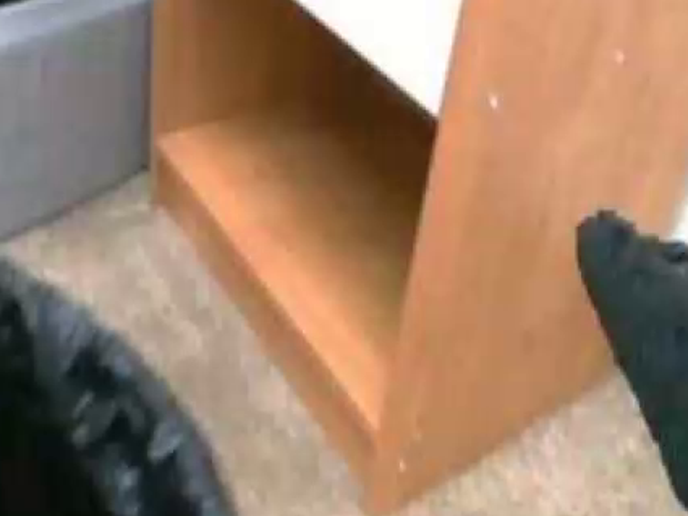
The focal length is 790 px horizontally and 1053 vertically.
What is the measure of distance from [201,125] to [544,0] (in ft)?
1.457

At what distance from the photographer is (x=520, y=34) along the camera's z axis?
1.731ft

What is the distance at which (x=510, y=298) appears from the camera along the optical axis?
65.9 centimetres

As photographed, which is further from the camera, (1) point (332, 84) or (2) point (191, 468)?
(1) point (332, 84)

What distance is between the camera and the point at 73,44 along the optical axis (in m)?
0.756

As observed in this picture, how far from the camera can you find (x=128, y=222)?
84.8 centimetres

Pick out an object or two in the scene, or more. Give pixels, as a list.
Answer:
- nightstand (418, 80)

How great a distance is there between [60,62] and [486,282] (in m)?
0.439

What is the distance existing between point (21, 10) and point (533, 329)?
524 mm

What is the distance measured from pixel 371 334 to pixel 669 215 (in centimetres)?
28.4

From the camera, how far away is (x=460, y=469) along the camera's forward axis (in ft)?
2.361

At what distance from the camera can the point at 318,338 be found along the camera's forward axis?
699 millimetres

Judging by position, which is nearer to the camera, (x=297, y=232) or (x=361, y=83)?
(x=297, y=232)

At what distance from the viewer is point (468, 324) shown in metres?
0.636

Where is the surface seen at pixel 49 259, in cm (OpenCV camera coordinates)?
(-31.0, 0.2, 78.7)

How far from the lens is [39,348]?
0.347m

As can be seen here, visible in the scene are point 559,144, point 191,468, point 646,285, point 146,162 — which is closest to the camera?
point 646,285

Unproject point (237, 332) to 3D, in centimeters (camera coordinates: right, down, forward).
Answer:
(-10.8, 5.5, 77.1)
